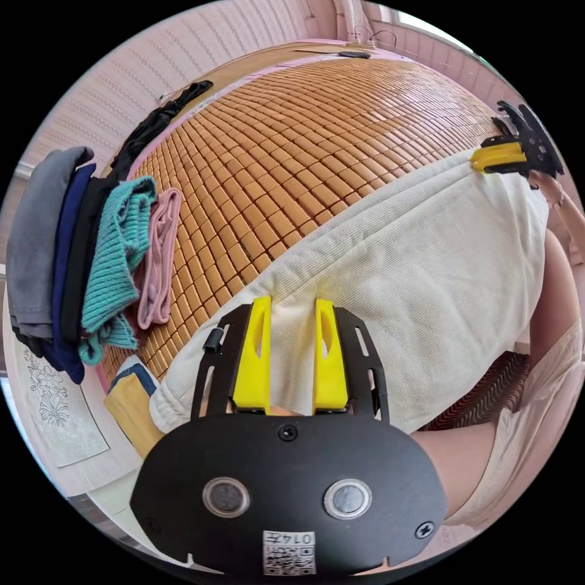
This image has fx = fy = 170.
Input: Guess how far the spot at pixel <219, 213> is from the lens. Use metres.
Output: 0.213 metres
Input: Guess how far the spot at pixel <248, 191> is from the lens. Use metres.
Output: 0.206 metres
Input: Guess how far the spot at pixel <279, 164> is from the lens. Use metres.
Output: 0.202 metres
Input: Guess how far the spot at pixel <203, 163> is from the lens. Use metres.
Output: 0.228 metres
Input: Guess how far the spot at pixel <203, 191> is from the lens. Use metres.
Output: 0.222 metres
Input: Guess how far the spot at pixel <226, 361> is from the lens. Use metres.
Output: 0.075 metres
